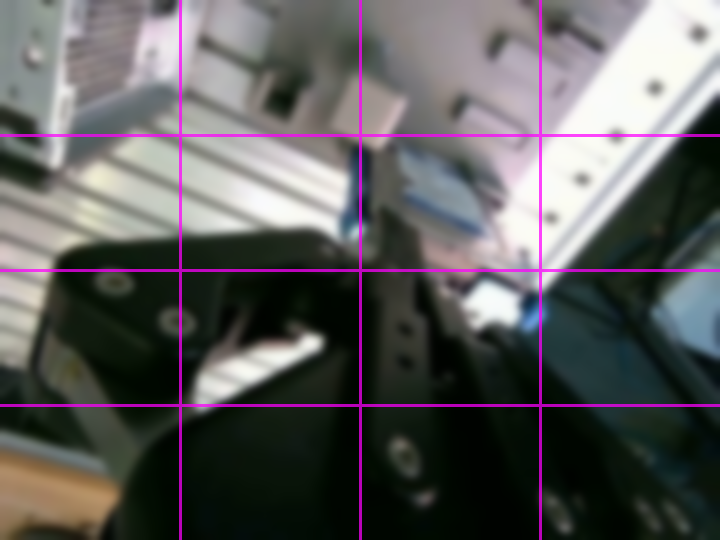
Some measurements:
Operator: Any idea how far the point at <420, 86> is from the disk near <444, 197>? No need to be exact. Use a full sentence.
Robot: The estimated distance from the disk near <444, 197> to the point at <420, 86> is 10 centimeters.
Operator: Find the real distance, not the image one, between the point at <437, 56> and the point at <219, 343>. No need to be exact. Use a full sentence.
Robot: The point at <437, 56> and the point at <219, 343> are 28 centimeters apart.
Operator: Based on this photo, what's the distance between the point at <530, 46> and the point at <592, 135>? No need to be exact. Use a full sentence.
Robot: The vector from the point at <530, 46> to the point at <592, 135> has a length of 9 centimeters.
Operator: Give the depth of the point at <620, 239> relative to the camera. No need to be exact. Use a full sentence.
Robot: The depth at the point at <620, 239> is 128 centimeters.
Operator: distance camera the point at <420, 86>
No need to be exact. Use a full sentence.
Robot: The depth at the point at <420, 86> is 32 centimeters.
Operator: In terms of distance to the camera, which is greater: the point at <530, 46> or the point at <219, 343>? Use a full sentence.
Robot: When the point at <530, 46> and the point at <219, 343> are compared by camera distance, the farther is the point at <530, 46>.
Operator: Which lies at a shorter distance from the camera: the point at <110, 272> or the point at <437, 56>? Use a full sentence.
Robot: Checking the point at <110, 272> against the point at <437, 56>, the one with less depth is the point at <110, 272>.
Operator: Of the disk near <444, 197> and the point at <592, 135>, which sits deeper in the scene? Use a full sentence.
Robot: Given the disk near <444, 197> and the point at <592, 135>, the farther one from the lens is the point at <592, 135>.
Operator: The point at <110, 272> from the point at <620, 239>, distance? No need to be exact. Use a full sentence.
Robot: As the crow flies, the point at <110, 272> to the point at <620, 239> is 144 centimeters.
